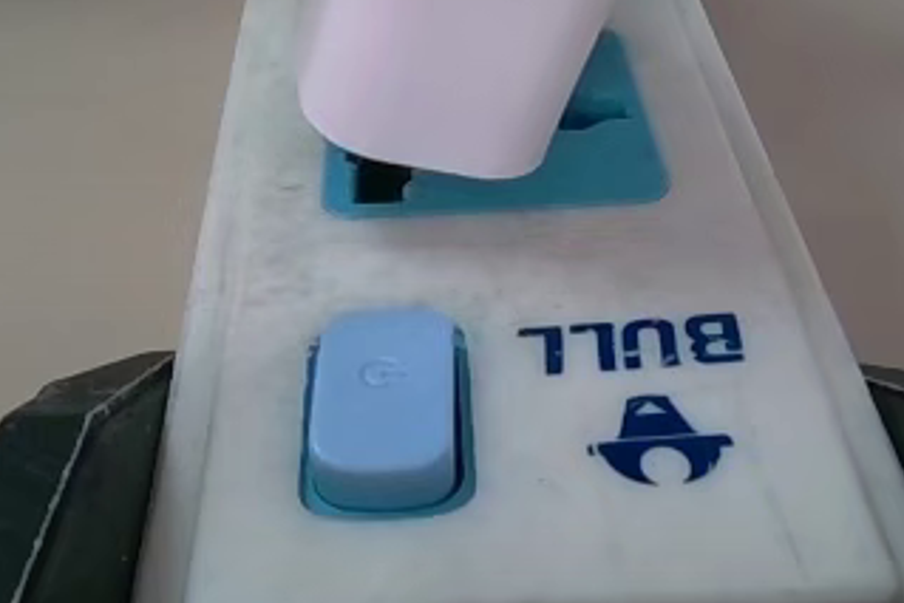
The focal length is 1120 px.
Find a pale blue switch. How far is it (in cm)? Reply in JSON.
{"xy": [386, 366], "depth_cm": 8.4}
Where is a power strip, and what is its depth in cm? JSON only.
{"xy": [681, 559], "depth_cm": 7.4}
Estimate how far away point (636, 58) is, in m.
0.121
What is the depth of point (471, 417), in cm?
8.4
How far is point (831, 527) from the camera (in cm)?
7.5
